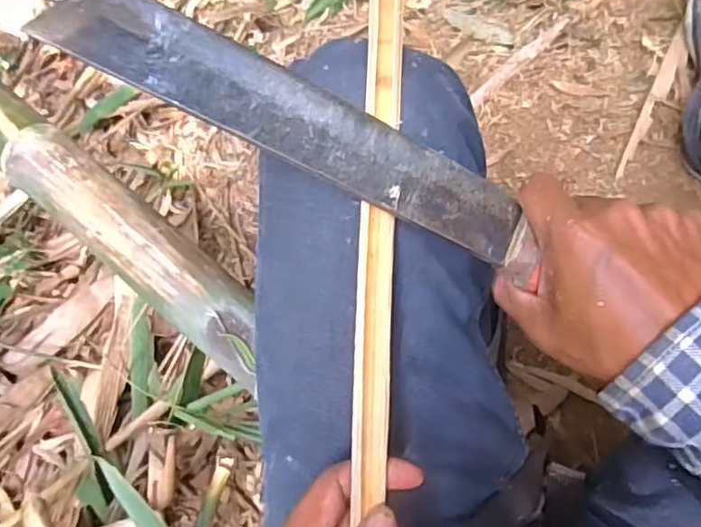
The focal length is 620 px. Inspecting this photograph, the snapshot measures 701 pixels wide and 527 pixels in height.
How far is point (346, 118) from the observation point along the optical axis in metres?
0.305

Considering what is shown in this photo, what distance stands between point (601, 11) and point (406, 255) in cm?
77.3

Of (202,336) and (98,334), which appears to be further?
(98,334)

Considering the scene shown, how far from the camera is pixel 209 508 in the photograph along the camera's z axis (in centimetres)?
63.8

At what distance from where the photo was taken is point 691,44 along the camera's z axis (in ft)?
2.435

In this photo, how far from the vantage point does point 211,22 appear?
1.410 m

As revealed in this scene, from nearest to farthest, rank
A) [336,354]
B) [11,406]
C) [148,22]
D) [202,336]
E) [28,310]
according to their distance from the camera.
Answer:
[148,22]
[336,354]
[202,336]
[11,406]
[28,310]

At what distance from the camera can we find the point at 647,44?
805mm

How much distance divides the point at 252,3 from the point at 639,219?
4.889 feet

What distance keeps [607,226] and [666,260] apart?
29 mm

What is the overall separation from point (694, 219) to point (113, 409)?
72.4 cm

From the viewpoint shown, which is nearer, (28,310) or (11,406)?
(11,406)

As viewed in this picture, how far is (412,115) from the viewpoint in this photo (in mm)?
316

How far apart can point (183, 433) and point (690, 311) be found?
618 mm

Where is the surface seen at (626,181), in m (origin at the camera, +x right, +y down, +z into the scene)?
(0.353, -0.105, 0.770)

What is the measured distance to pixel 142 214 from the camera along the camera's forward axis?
0.624 metres

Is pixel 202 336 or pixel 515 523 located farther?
pixel 202 336

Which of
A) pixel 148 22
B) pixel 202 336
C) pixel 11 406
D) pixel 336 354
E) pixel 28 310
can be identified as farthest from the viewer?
pixel 28 310

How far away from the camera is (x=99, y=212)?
0.618m

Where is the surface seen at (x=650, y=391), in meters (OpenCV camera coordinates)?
(0.126, 0.053, 0.255)

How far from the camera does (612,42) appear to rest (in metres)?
0.854

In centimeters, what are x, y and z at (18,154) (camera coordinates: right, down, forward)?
(-33.8, -11.2, 64.1)

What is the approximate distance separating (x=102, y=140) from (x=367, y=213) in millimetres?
1115
